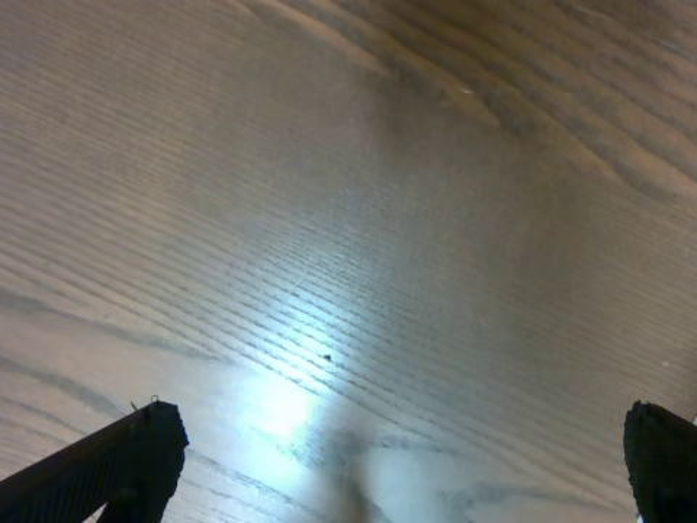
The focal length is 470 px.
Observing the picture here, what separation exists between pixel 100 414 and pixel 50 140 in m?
0.160

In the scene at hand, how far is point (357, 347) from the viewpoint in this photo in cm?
27.3

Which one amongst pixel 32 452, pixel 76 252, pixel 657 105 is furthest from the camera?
pixel 32 452

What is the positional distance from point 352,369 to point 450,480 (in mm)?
95

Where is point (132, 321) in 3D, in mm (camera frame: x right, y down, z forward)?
(-122, 35, 283)

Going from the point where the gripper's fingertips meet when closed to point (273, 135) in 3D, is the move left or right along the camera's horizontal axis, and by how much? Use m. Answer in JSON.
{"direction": "left", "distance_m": 0.048}

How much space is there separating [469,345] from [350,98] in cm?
15.1

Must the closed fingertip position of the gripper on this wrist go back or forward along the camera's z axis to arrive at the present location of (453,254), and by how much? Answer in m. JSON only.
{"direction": "forward", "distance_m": 0.162}

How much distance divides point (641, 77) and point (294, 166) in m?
0.187

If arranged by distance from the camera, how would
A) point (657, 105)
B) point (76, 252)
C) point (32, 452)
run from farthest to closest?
point (32, 452), point (76, 252), point (657, 105)

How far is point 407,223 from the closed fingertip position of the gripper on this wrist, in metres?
0.172

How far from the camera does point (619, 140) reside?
23.5cm

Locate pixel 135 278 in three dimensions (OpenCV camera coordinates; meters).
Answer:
(-0.118, 0.009, 0.278)

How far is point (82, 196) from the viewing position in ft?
0.888

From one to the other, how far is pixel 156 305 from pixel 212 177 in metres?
0.081

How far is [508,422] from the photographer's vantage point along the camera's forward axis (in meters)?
0.274

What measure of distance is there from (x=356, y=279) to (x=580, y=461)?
0.584 ft

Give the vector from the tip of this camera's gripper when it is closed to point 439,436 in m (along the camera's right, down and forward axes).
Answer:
(0.046, 0.072, 0.185)

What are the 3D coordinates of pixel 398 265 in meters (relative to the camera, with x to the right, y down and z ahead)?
(0.028, 0.002, 0.261)

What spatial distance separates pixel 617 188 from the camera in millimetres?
240

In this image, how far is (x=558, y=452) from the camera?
0.275m

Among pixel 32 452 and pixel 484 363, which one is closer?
pixel 484 363

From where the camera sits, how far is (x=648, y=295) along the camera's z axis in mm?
250

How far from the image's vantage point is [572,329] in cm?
25.8

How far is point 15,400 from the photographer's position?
301 millimetres
